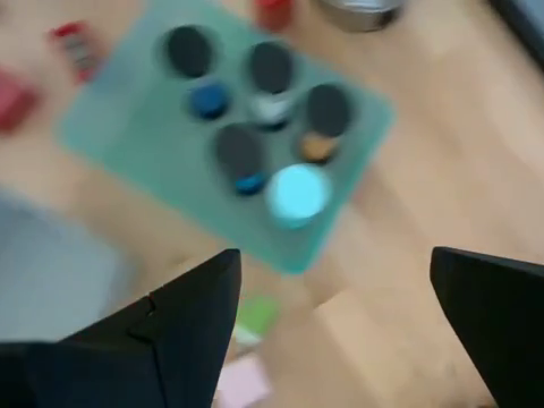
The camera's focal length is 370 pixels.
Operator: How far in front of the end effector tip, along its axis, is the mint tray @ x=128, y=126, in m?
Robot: 0.295
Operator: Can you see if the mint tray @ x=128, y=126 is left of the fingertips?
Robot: yes
